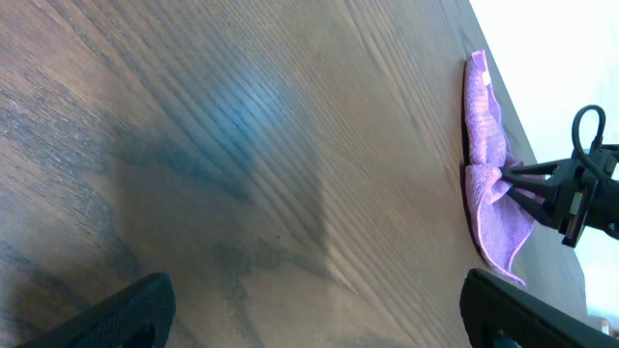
How far from the camera would you say pixel x=221, y=59 is? -> The camera is 17.8 centimetres from pixel x=221, y=59.
Kindly provide the distance between pixel x=308, y=269 and pixel x=221, y=59. -> Around 13.7 centimetres, point to point.
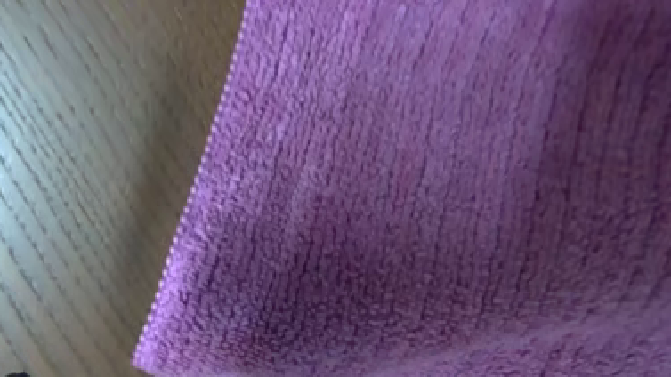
How far from the camera would you say pixel x=296, y=128 is? -> The camera is 15.5 centimetres from pixel x=296, y=128.
Kindly provide the distance between pixel x=584, y=100 and pixel x=296, y=128. -> Around 7.9 centimetres, point to point.
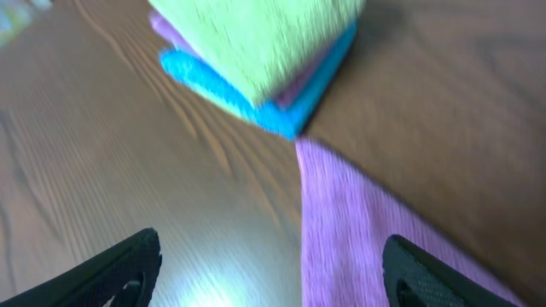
How far from the camera would you say pixel x=406, y=71 is? -> The camera is 26.2 centimetres from pixel x=406, y=71.
Kindly provide the distance between pixel x=249, y=216 and pixel x=153, y=190. -> Around 11.2 centimetres, point to point.
